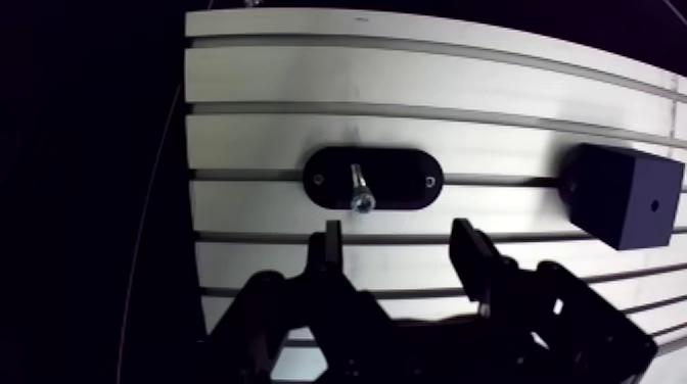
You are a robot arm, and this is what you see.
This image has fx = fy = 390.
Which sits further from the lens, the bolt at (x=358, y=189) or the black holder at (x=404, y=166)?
It's the black holder.

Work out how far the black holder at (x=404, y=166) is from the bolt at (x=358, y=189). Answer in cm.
Approximately 5.5 cm.

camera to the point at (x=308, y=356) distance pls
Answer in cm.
Roughly 33.3 cm from the viewpoint.

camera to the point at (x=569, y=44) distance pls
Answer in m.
I'd say 0.270 m.

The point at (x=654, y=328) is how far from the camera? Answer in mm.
Close to 360 mm.

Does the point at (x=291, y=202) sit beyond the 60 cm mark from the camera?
No.

